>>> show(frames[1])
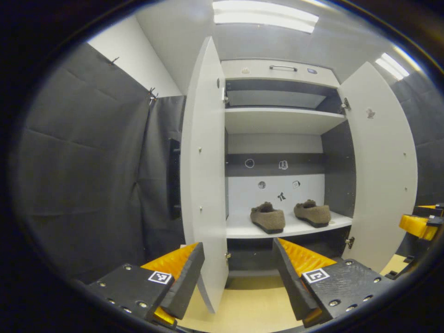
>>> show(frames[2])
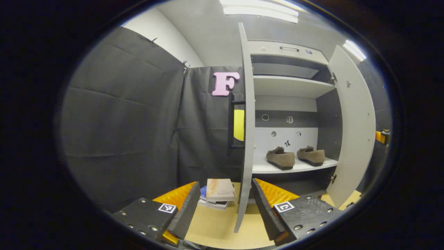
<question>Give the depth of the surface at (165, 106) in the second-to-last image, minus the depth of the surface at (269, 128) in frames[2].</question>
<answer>40.8 centimeters.</answer>
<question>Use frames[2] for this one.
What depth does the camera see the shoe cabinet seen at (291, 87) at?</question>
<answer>49.3 centimeters.</answer>
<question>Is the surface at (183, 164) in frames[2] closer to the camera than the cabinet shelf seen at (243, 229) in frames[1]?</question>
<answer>No.</answer>
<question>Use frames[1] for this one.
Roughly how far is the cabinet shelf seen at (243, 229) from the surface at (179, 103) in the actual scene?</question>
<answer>109.0 centimeters.</answer>
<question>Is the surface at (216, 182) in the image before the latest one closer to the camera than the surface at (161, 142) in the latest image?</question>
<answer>Yes.</answer>
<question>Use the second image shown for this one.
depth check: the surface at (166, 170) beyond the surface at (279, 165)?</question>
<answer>Yes.</answer>
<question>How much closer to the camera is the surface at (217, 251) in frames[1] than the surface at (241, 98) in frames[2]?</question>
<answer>69.7 centimeters.</answer>
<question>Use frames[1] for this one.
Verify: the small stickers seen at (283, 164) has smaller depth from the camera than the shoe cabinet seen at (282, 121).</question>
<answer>No.</answer>
